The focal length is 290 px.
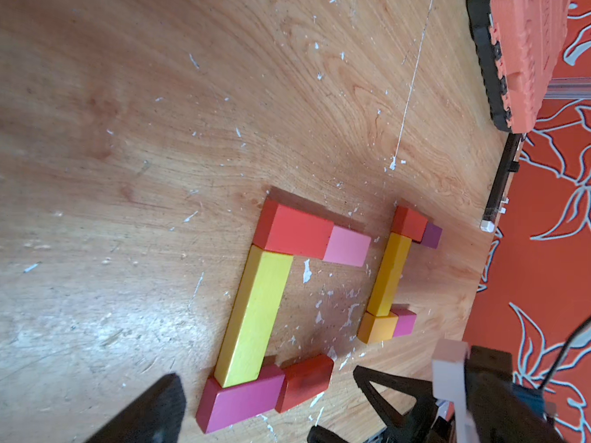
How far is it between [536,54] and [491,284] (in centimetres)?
55.3

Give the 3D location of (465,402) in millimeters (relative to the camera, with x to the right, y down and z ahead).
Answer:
(118, 117, 192)

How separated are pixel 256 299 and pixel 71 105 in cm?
13.5

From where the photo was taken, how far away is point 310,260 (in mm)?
247

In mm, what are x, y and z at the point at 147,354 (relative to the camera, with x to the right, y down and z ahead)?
(-81, 70, 174)

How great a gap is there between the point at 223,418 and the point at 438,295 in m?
0.408

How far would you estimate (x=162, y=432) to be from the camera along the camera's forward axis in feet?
0.298

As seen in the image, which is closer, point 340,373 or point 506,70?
point 340,373

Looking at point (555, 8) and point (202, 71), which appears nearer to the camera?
point (202, 71)

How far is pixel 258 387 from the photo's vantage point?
22.1cm

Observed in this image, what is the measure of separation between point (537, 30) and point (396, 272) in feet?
1.086

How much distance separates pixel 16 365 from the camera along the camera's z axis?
0.138 metres

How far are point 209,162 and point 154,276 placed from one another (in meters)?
0.065

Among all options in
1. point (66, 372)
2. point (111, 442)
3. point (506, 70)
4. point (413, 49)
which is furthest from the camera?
point (506, 70)

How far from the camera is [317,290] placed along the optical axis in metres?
0.262

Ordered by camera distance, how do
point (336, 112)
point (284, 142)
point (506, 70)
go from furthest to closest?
point (506, 70) > point (336, 112) > point (284, 142)

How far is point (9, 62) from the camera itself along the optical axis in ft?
0.378

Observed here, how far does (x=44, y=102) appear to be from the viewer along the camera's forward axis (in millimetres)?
123

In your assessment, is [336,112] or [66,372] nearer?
[66,372]

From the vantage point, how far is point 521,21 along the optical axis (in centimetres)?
29.7

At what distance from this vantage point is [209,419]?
0.650ft

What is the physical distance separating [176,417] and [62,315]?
83mm

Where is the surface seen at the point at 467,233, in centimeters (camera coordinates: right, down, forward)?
(32.4, 2.1, 52.1)
